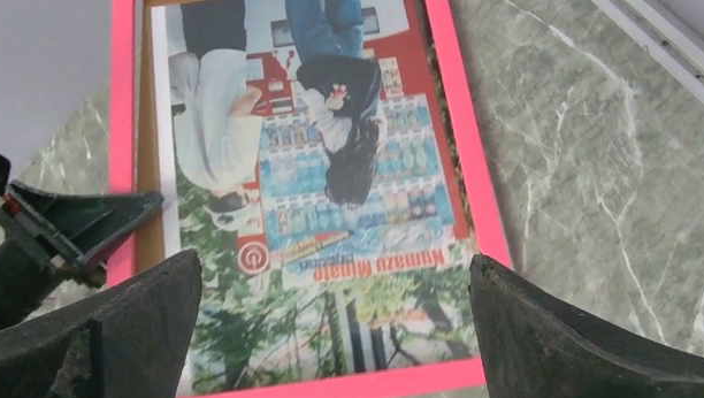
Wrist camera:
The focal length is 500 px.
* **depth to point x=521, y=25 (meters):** 0.47
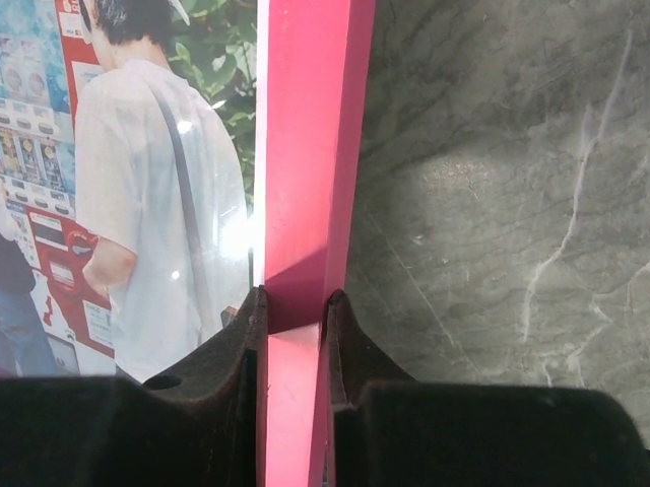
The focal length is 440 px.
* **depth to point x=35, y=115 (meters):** 0.17
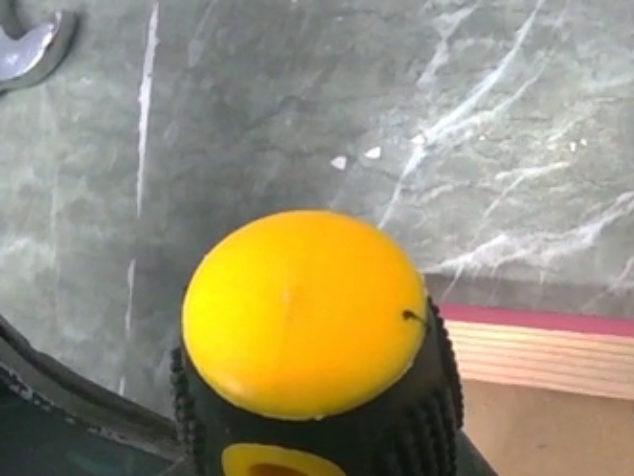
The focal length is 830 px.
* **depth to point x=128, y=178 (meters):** 0.27
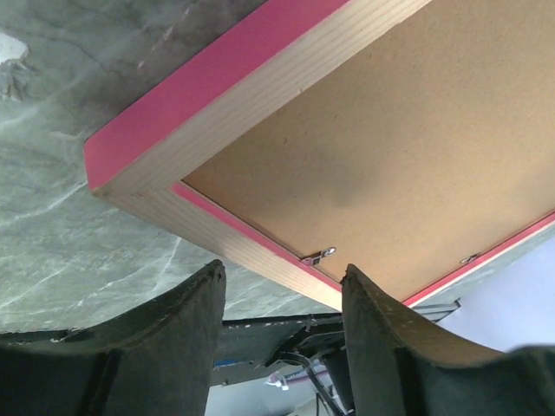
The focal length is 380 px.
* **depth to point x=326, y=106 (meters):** 0.12
